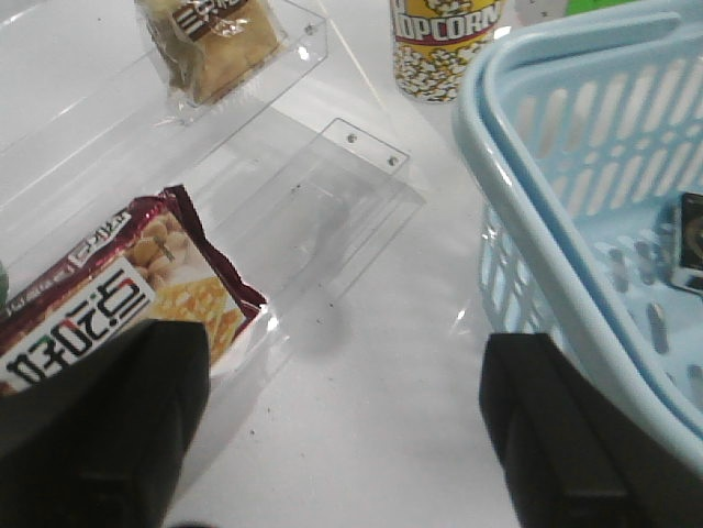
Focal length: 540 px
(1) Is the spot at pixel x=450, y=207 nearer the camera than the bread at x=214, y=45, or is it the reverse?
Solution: the bread at x=214, y=45
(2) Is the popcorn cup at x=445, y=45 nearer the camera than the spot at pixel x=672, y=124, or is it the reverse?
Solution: the spot at pixel x=672, y=124
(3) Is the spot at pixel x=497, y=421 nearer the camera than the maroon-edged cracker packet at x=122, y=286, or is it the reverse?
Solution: the spot at pixel x=497, y=421
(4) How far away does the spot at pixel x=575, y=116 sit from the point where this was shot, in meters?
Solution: approx. 0.339 meters
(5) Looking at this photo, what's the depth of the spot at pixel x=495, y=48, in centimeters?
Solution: approx. 26.8 centimeters
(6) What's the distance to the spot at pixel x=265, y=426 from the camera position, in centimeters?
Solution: approx. 35.4 centimeters
